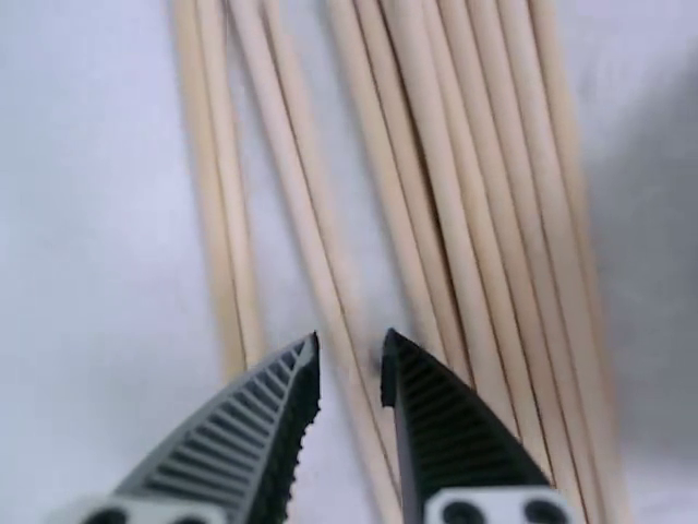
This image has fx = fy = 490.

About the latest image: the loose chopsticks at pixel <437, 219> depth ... 12.6 cm
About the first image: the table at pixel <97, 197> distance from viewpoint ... 13.3 cm
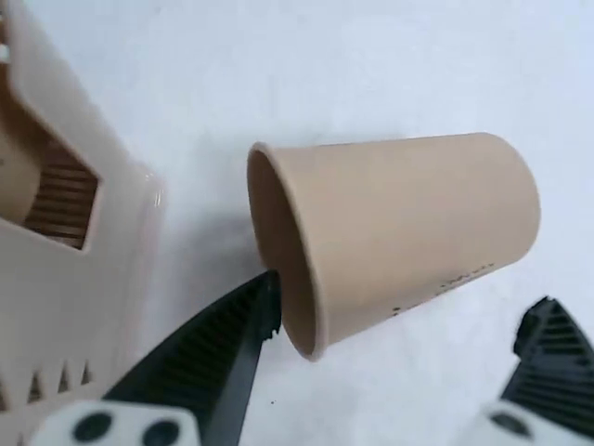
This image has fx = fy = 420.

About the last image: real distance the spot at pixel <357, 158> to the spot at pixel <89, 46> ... 16.2 cm
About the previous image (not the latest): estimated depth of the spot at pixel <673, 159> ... 11.8 cm
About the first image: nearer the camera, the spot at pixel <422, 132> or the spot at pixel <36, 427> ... the spot at pixel <422, 132>
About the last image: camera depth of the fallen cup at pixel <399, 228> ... 12.0 cm
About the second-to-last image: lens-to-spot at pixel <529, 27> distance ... 11.5 cm
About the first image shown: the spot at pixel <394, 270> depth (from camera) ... 13.1 cm
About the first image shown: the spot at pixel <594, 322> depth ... 12.7 cm
